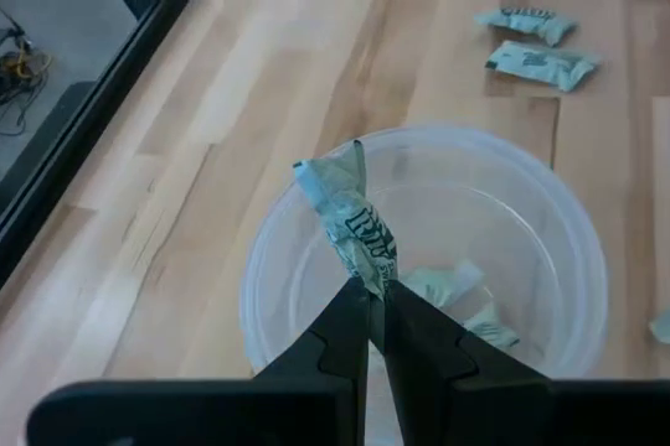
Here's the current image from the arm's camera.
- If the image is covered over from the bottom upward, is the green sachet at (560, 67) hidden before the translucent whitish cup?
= no
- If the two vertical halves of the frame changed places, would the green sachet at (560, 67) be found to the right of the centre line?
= no
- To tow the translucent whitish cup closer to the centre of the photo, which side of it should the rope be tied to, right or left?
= left
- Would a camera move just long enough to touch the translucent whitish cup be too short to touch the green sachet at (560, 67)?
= yes
